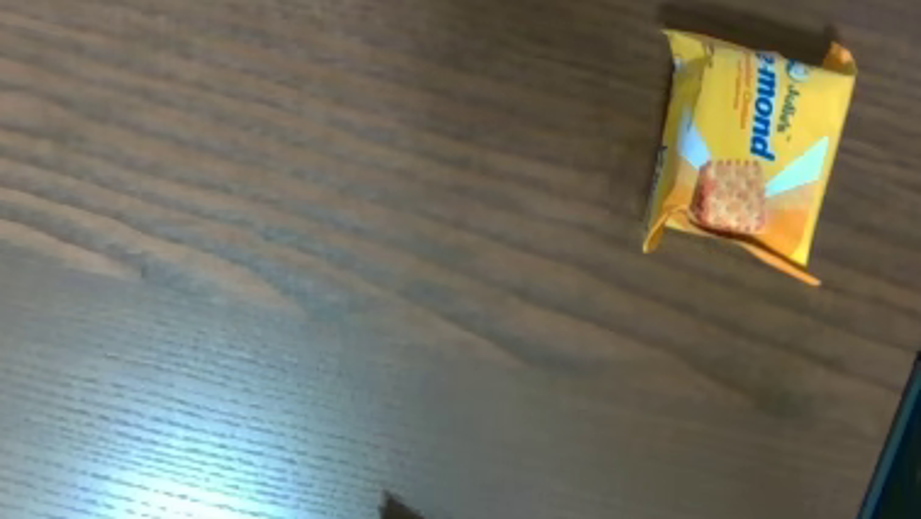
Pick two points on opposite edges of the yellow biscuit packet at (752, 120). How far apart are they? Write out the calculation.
True size ≈ 5.8 cm
Edges: (740, 241), (760, 52)
Apparent size = √((760 − 740)² + (241 − 52)²) = 190 px
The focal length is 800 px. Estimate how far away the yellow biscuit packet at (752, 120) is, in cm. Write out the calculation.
Depth = focal length × true size ÷ apparent size = 800 × 5.8 ÷ 190 = 24.4 cm
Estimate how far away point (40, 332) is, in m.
0.27
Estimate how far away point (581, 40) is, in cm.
26.6
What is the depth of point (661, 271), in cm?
27.3
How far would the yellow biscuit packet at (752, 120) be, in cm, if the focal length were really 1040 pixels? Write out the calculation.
Depth = focal length × true size ÷ apparent size = 1040 × 5.8 ÷ 190 = 31.7 cm
